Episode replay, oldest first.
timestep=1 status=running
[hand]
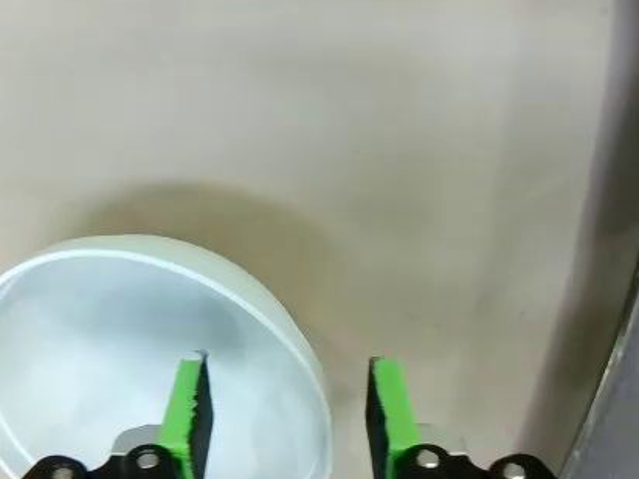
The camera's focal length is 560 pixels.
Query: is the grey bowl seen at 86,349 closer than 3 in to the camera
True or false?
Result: false
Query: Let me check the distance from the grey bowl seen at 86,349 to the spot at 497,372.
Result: 5.6 in
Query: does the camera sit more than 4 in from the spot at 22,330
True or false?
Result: true
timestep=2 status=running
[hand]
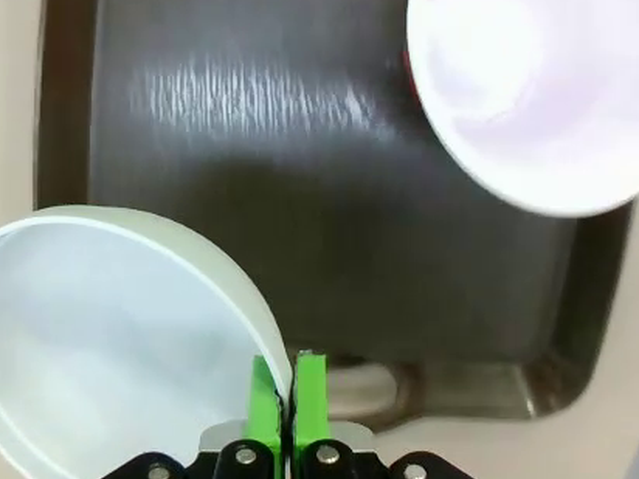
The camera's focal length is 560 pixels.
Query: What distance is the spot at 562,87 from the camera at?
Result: 9.2 in
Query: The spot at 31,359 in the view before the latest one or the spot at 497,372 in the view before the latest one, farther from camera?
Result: the spot at 497,372 in the view before the latest one
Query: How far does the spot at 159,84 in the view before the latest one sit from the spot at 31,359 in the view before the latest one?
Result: 3.8 in
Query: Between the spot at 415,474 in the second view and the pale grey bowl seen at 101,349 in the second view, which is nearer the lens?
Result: the spot at 415,474 in the second view
